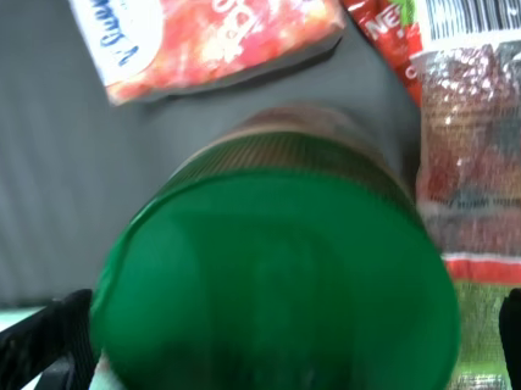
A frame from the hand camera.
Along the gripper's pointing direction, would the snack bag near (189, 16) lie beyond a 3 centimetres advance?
yes
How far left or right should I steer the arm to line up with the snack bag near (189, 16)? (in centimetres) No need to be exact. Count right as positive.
-4
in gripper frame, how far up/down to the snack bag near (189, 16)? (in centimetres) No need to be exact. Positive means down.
-6
